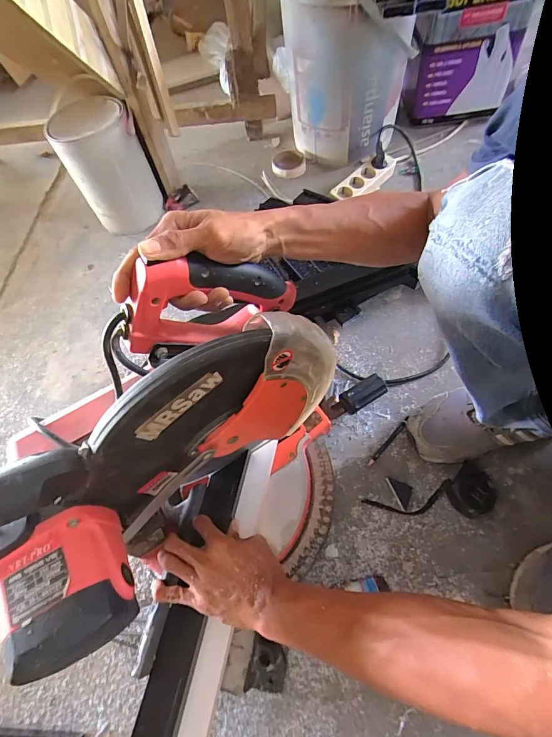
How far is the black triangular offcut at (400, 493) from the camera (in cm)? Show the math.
Edges: (389, 476), (407, 510)
Physical size across the view ≈ 6.0 cm
Size in the image = √((407 − 389)² + (510 − 476)²) = 38 px
Focal length ≈ 360 px
Distance from the camera = focal length × physical size ÷ size in the image = 360 × 6.0 ÷ 38 = 56.8 cm
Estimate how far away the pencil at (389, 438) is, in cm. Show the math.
Edges: (408, 418), (369, 465)
Physical size across the view ≈ 10.3 cm
Size in the image = √((408 − 369)² + (465 − 418)²) = 61 px
Distance from the camera = focal length × physical size ÷ size in the image = 360 × 10.3 ÷ 61 = 60.8 cm
